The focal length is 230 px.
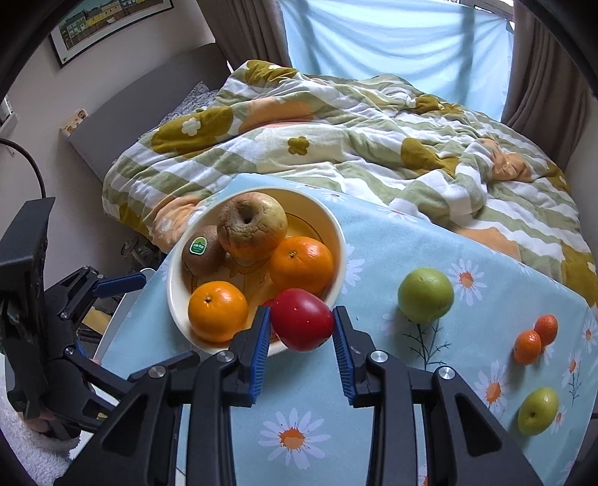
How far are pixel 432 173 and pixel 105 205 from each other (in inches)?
47.22

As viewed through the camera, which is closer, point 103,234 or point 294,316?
point 294,316

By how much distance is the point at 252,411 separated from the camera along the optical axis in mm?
181

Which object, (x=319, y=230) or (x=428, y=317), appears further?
(x=319, y=230)

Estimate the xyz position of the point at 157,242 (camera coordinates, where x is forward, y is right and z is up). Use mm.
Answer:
(660, -471, 45)

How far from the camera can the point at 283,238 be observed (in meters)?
0.228

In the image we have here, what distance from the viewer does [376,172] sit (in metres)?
0.560

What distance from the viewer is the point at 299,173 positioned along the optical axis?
600mm

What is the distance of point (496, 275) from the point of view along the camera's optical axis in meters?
0.197

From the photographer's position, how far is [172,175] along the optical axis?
663 millimetres

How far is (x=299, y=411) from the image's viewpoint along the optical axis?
0.175 meters

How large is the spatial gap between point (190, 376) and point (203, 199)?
66.5cm

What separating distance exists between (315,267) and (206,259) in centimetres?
12.3

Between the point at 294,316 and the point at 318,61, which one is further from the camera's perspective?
the point at 318,61

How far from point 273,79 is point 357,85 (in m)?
0.385

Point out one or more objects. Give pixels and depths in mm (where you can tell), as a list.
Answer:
- bed (336, 157): 598 mm
- pale blue sheet (392, 40)
- wall socket (75, 119)
- grey headboard (149, 111): 825 mm

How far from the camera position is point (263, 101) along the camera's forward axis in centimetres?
66.4

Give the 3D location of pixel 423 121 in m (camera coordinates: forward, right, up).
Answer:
(0.666, 0.469, 0.508)
